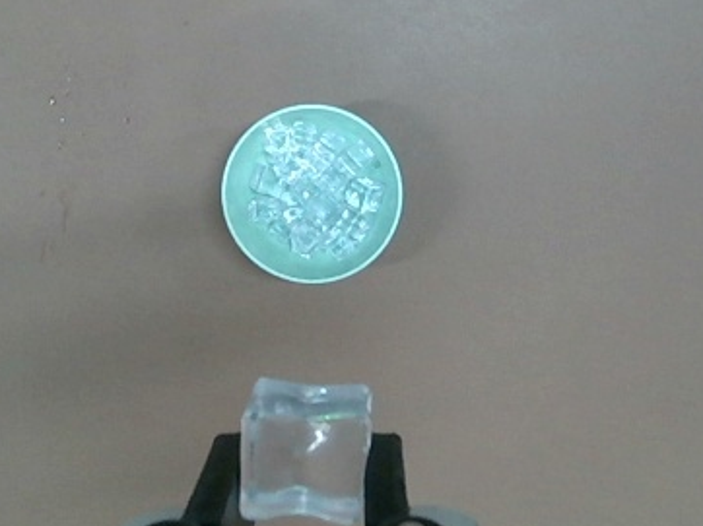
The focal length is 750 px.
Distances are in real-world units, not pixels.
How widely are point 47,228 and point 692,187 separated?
0.53 meters

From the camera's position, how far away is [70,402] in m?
0.65

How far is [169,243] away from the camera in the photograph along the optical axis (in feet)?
2.04

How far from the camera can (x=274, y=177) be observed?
0.58 meters

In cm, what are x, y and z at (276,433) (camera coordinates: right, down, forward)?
(-1.4, 3.3, 14.7)

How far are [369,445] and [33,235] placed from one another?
542mm

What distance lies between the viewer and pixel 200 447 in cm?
66.3

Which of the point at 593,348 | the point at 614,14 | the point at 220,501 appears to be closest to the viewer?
the point at 220,501

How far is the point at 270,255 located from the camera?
0.59 metres

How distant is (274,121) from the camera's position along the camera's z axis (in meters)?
0.56

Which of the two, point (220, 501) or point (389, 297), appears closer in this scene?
point (220, 501)

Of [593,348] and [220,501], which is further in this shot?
[593,348]

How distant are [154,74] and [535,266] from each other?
347 millimetres

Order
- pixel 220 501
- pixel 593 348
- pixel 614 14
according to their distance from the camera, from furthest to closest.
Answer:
pixel 593 348, pixel 614 14, pixel 220 501

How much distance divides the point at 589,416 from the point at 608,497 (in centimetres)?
7.9

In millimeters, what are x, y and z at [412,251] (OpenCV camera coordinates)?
(51, -10, 623)

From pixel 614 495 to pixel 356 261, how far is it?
1.050ft

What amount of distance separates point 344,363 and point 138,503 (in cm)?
22.2

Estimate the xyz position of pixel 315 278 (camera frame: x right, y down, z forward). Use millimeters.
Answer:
(-28, 11, 586)

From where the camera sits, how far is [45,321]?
63.7 centimetres

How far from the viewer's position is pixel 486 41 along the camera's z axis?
1.917 ft

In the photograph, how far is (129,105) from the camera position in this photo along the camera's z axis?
596 mm

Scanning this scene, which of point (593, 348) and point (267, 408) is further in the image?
point (593, 348)
